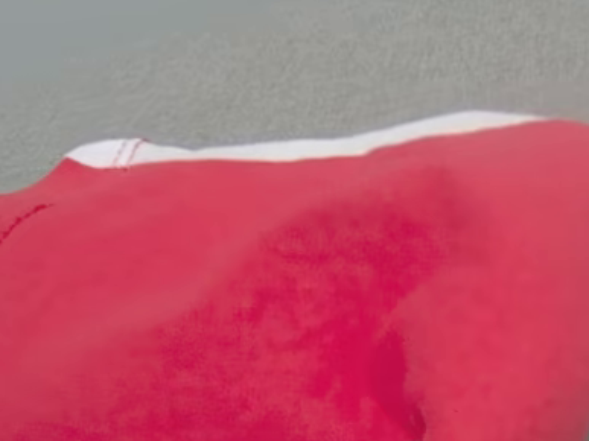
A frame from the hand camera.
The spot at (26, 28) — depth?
Approximately 69.9cm
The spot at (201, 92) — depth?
Approximately 28.3cm
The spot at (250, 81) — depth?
Approximately 27.3cm
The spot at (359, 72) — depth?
Approximately 24.7cm
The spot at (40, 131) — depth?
Approximately 31.3cm
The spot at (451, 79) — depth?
Approximately 22.2cm
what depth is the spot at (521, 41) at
Approximately 22.4cm
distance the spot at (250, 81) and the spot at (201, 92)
Approximately 2.0cm
